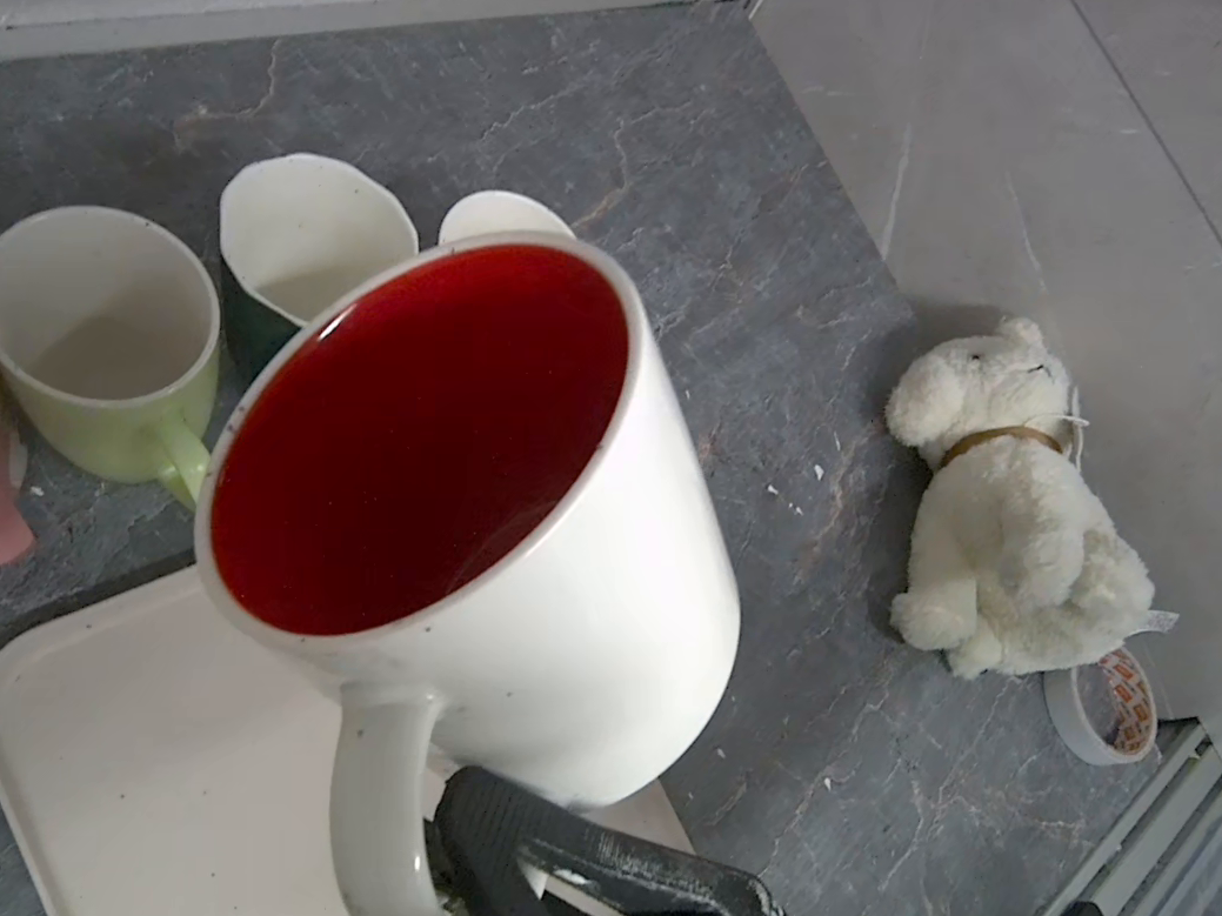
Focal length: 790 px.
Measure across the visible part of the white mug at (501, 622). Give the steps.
Physical size ≈ 10.3 cm
Edge pixels: (356, 291), (583, 808)
Size in the image = √((583 - 356)² + (808 - 291)²) = 565 px
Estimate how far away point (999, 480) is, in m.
0.526
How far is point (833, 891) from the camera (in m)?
0.476
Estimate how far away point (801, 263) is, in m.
0.623
